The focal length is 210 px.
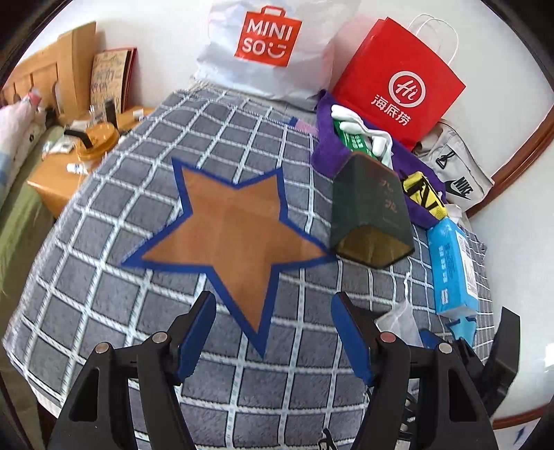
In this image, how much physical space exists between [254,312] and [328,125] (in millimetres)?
278

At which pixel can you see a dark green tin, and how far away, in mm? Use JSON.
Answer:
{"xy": [371, 208], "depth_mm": 181}

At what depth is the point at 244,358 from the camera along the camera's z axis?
0.472 feet

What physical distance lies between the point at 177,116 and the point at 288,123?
0.174 meters

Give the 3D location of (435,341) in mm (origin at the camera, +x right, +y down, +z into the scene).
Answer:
(207, 130, 192)

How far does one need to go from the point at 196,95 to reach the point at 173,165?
0.548ft

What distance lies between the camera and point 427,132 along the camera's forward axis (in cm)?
34.6

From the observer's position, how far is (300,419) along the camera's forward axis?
0.131 m

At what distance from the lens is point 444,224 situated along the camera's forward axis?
275 millimetres

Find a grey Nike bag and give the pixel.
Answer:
[457,173]

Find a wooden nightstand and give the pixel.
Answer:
[62,173]

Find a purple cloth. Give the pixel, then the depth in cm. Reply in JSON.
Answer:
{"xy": [329, 145], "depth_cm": 24.2}

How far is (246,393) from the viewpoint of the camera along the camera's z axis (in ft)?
0.431

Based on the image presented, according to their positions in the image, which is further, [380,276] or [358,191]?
[380,276]

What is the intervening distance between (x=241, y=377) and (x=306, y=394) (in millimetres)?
58

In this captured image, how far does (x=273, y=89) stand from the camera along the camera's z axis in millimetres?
297

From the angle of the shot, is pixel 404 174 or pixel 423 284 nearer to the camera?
pixel 423 284

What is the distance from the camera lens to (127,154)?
0.578 ft

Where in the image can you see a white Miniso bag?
(267,48)

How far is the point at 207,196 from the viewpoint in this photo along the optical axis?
19.4 centimetres

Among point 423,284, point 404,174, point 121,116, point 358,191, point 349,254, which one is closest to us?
point 358,191

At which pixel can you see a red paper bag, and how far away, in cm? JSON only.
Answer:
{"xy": [398, 80], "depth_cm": 27.1}

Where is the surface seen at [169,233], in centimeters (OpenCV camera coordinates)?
(-8.8, -0.6, 16.5)
